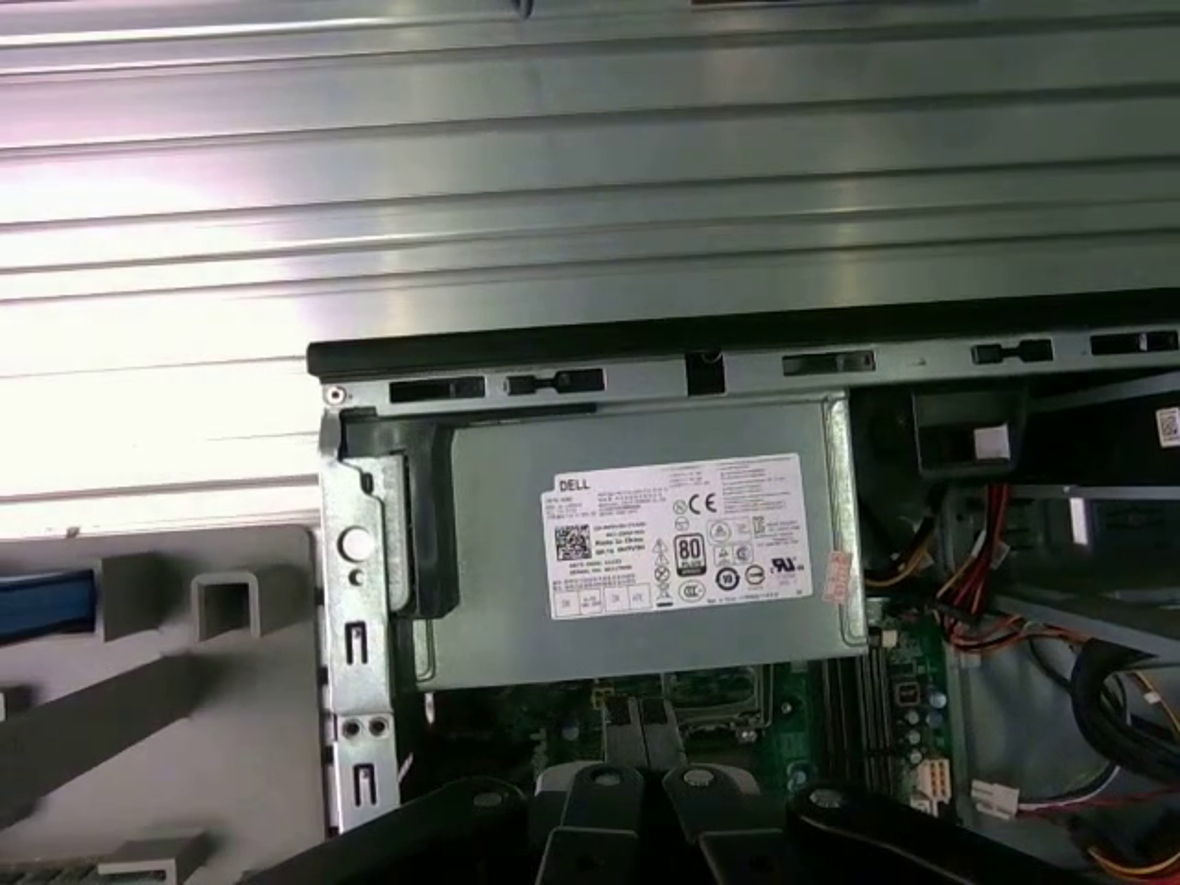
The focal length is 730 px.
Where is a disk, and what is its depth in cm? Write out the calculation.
Position in the image: (37, 605)
Opposite edges: (45, 576), (50, 632)
Size in the image = sqrt((50 - 45)^2 + (632 - 576)^2) = 56 px
Physical size ≈ 2.4 cm
Distance from the camera = focal length * physical size / size in the image = 730 * 2.4 / 56 = 31.3 cm
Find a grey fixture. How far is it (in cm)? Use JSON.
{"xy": [168, 721], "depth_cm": 34.0}
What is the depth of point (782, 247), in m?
0.380
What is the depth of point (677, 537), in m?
0.215
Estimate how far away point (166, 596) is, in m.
0.359
